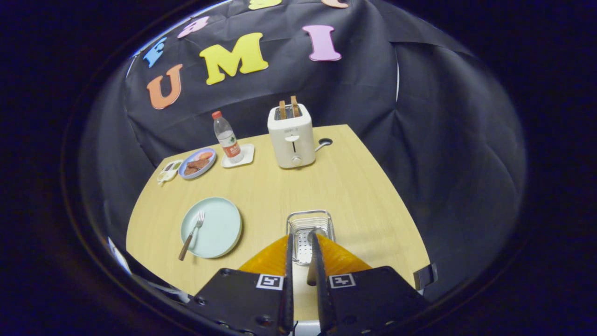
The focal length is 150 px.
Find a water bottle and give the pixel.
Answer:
(227, 136)

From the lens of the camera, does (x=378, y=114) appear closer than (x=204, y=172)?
No

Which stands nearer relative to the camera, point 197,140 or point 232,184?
point 232,184

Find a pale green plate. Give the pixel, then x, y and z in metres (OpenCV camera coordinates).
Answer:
[219,233], at (-0.209, 0.175, 0.304)

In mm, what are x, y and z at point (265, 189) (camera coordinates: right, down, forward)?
(-109, 57, 427)

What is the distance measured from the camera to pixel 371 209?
0.33m

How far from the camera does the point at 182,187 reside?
0.46 metres

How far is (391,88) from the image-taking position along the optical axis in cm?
62.8

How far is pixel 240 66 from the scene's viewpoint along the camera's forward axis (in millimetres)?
507

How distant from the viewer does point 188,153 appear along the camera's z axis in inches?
26.15

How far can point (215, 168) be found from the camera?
1.758 feet

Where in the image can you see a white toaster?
(291,137)

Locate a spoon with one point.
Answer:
(311, 275)

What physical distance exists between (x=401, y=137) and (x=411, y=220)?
0.68 metres

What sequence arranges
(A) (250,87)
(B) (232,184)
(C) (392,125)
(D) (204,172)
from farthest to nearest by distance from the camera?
(C) (392,125), (A) (250,87), (D) (204,172), (B) (232,184)

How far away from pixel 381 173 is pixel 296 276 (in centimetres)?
40.2

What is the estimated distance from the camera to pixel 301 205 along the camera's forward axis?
1.219 ft

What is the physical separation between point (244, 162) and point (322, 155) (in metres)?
0.29

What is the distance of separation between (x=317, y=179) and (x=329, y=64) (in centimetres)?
66.3

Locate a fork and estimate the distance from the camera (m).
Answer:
(190, 237), 0.269 m

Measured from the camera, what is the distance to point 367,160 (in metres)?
0.48

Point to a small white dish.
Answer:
(169, 171)

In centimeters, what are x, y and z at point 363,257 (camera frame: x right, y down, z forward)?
(12.1, 19.7, 23.6)
